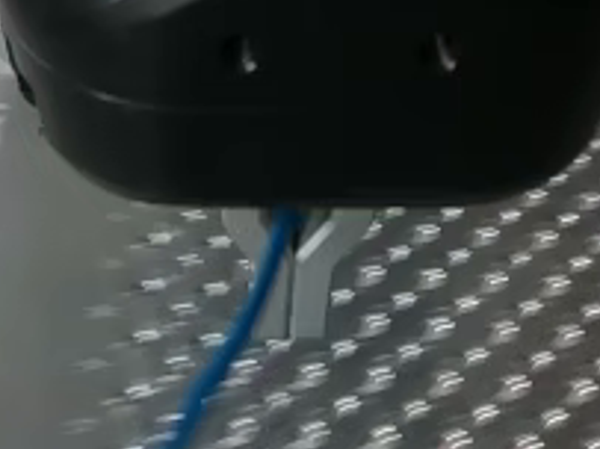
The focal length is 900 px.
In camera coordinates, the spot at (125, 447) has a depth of 9.5 in.
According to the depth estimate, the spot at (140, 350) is 10.4 in from the camera.
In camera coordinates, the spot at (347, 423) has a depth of 10.0 in.
